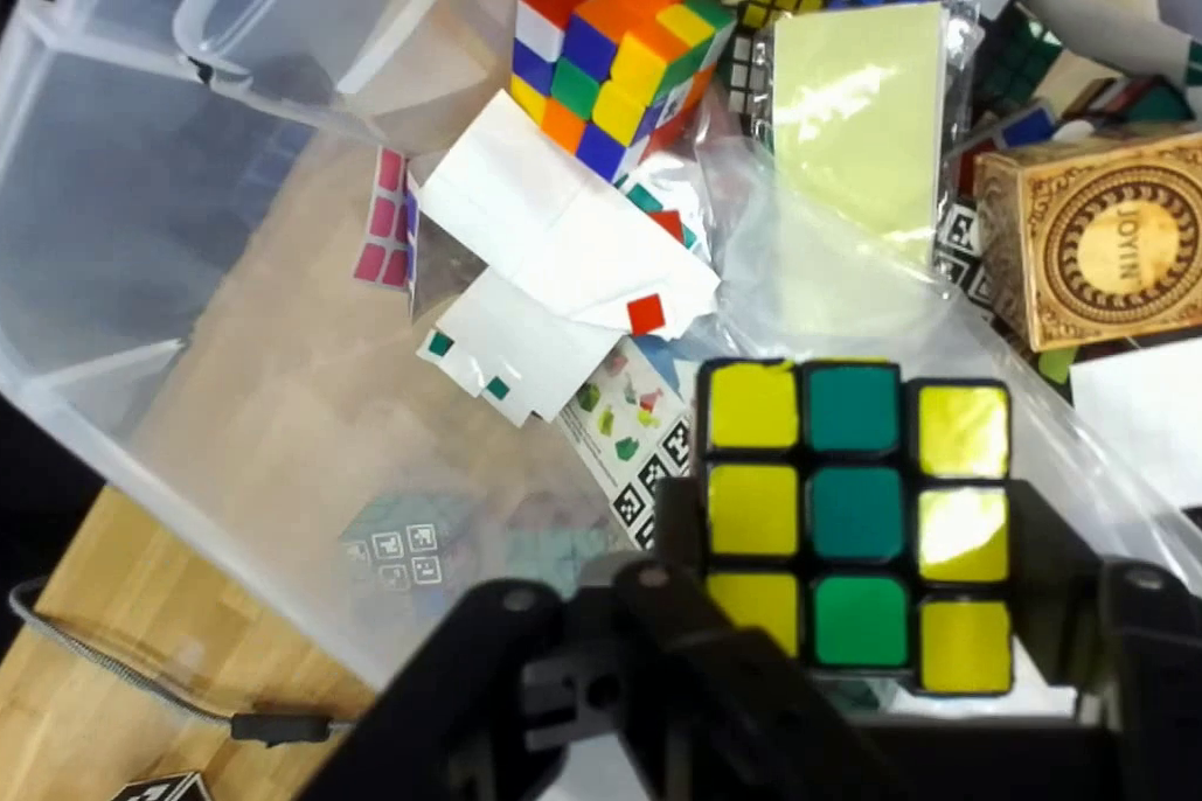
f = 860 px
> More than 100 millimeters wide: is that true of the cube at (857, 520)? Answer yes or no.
no
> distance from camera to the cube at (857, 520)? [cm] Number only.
14.2
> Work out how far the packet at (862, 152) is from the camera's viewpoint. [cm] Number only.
30.6
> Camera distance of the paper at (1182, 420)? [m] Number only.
0.265
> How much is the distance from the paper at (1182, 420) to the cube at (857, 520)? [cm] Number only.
17.6
